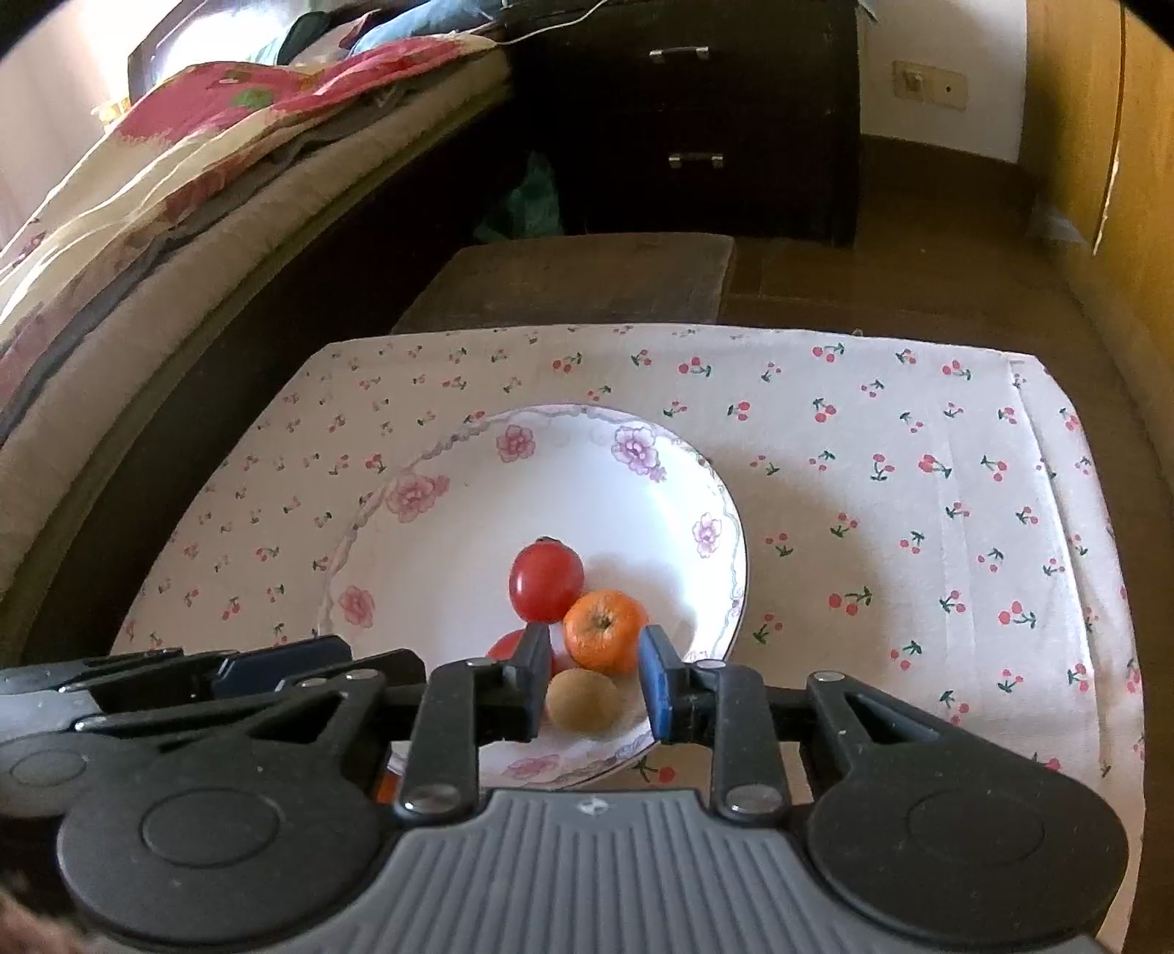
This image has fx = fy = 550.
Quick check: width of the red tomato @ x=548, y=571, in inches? 1.2
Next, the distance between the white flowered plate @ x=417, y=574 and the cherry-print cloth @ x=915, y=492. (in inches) 9.8
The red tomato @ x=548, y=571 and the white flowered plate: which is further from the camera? white flowered plate
